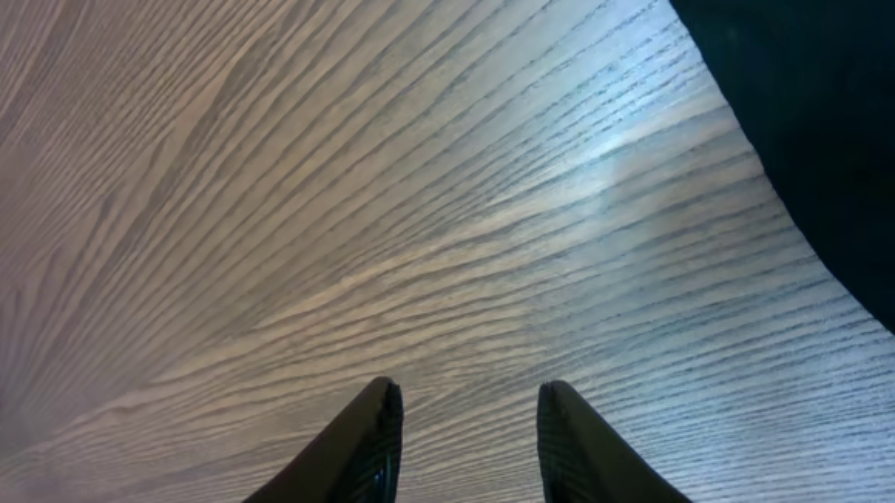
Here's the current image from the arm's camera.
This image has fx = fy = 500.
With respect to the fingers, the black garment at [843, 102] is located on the right.
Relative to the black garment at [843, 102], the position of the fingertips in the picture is lower.
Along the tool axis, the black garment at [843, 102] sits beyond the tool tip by 70 millimetres.
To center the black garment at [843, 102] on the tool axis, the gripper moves 105 millimetres to the right and 44 millimetres up.
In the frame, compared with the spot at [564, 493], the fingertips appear higher.
